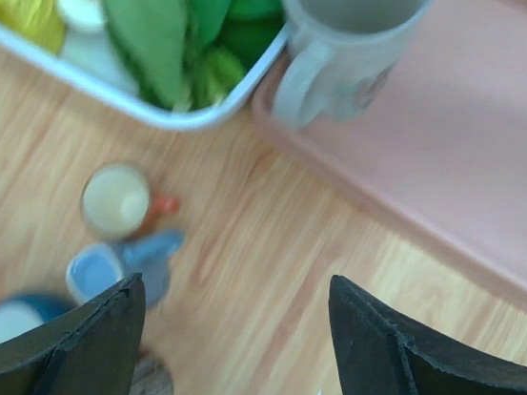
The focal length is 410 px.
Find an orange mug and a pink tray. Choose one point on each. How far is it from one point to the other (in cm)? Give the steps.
Orange mug: at (124, 209), depth: about 35.5 cm
Pink tray: at (486, 155), depth: about 35.8 cm
Gap in the image plane: about 31.9 cm
Depth gap = 35.8 - 35.5 = 0.3 cm
Distance = sqrt(gap in the image plane^2 + depth gap^2) = sqrt(31.9^2 + 0.3^2) = 31.9 cm
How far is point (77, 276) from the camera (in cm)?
31.7
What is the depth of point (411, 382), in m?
0.079
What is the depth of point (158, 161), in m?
0.413
